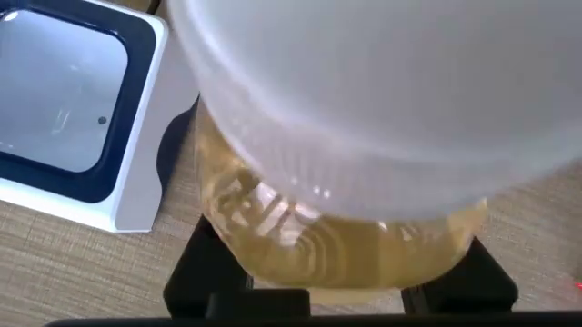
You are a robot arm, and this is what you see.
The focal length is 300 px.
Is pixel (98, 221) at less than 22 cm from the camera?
yes
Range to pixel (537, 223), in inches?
~7.9 in
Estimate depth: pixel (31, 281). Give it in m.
~0.177 m
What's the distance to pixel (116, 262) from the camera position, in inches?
~7.1 in
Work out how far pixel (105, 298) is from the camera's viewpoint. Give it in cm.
~17.8 cm
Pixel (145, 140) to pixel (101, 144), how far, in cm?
~2.0 cm
